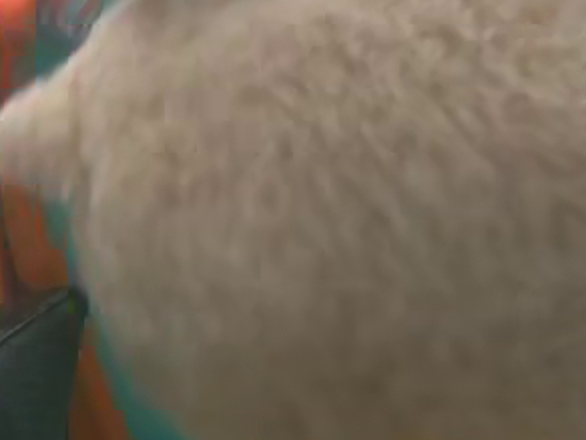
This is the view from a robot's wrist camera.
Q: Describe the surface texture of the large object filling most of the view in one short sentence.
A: Its surface looks soft and fuzzy, like short fur.
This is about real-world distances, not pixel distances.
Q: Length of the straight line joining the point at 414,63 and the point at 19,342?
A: About 4.8 centimetres.
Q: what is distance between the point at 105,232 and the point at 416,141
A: About 3.0 centimetres.
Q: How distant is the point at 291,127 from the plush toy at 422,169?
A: About 1.2 centimetres.
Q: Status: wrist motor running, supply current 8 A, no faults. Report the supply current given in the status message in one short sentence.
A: The supply current is 8 A.
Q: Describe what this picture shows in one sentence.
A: A blurry close-up of a fuzzy, beige plush-like object fills most of the view, with patches of teal and orange behind it and a dark pointed shape at the lower left.
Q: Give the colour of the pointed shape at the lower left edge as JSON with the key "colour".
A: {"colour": "dark grey"}
